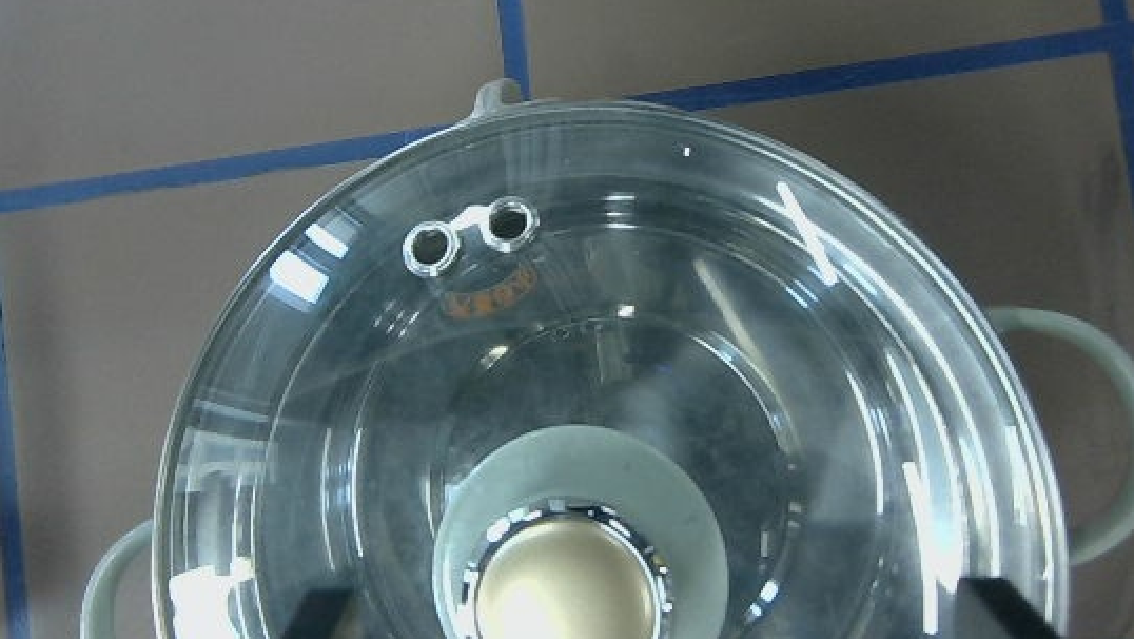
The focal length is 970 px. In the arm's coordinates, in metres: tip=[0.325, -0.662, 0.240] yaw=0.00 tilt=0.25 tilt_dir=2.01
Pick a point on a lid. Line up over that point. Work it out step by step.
Lid: at (597, 441)
Where the gripper would land: (658, 550)
Gap right in the picture ~ -0.014 m
Gap up in the picture ~ 0.021 m
Picture right, in the arm's axes = (cos(yaw), sin(yaw)) = (cos(0.00), sin(0.00)) = (1.000, 0.000)
Picture up, in the arm's axes = (-sin(yaw), cos(yaw)) = (0.000, 1.000)
Move = gap right * picture right + gap up * picture up = -0.014 * (1.000, 0.000) + 0.021 * (0.000, 1.000) = (-0.014, 0.021) m
Target = tip + move = (0.325, -0.662) + (-0.014, 0.021) = (0.311, -0.641) m
Distance to move = sqrt((-0.014)**2 + 0.021**2) = 0.025 m
Lined up before moving (within 0.02 m)? 0.025 >= 0.02, so no
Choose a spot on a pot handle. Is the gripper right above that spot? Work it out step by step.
Pot handle: at (1116, 521)
Where the gripper would land: (658, 550)
Gap right in the picture ~ 0.120 m
Gap up in the picture ~ -0.004 m
Picture right, in the arm's axes = (cos(yaw), sin(yaw)) = (cos(0.00), sin(0.00)) = (1.000, 0.000)
Picture up, in the arm's axes = (-sin(yaw), cos(yaw)) = (0.000, 1.000)
Move = gap right * picture right + gap up * picture up = 0.120 * (1.000, 0.000) + (-0.004) * (0.000, 1.000) = (0.120, -0.004) m
Target = tip + move = (0.325, -0.662) + (0.120, -0.004) = (0.445, -0.666) m
Distance to move = sqrt(0.120**2 + (-0.004)**2) = 0.120 m
Lined up (within 0.02 m)? 0.120 >= 0.02, so no
